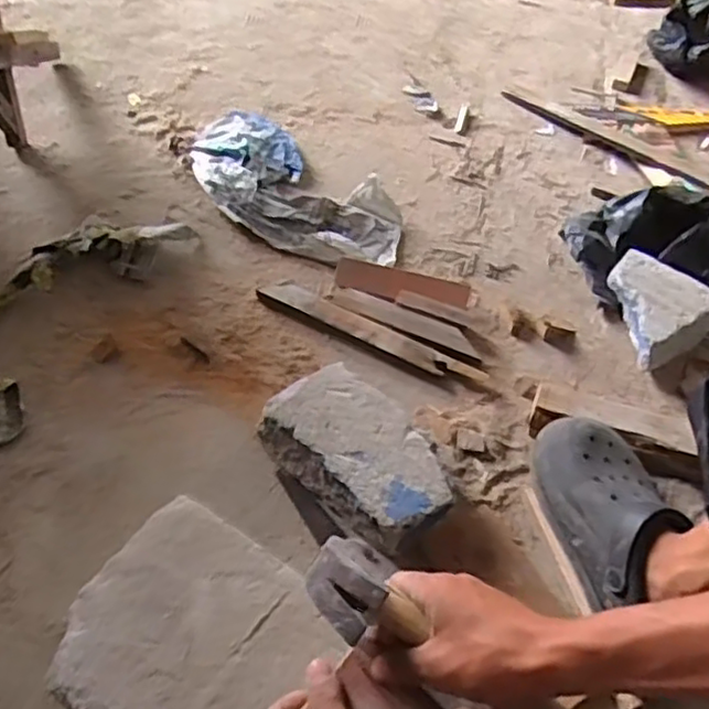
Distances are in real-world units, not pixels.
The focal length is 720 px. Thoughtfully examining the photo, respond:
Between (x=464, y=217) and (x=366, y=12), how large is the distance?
53.4 centimetres

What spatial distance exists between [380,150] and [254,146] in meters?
0.202

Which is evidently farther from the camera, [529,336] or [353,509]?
[529,336]

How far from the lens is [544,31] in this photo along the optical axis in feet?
4.350

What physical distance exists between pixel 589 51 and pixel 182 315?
2.951ft

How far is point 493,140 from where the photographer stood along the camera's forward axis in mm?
1137

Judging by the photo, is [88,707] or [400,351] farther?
[400,351]

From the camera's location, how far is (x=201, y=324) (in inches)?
35.78

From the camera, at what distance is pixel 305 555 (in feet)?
2.448

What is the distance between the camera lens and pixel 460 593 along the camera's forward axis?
455mm

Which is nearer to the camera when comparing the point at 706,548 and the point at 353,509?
the point at 706,548

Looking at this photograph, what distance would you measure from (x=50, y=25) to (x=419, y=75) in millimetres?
662

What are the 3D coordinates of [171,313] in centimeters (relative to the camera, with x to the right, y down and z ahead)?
(-22.8, -5.1, 90.0)

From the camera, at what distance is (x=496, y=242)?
3.315 ft

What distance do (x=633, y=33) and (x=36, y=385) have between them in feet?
3.936

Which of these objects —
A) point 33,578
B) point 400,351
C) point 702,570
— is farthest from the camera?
point 400,351

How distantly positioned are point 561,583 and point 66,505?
52.4cm

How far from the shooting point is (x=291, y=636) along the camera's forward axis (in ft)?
2.062

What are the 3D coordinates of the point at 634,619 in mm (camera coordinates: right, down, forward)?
(153, 144, 393)

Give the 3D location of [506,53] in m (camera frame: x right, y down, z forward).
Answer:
(0.269, -0.533, 1.276)

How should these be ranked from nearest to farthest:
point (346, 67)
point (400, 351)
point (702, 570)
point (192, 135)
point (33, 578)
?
point (702, 570) < point (33, 578) < point (400, 351) < point (192, 135) < point (346, 67)

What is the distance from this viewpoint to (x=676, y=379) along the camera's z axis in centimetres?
88.3

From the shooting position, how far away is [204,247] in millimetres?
986
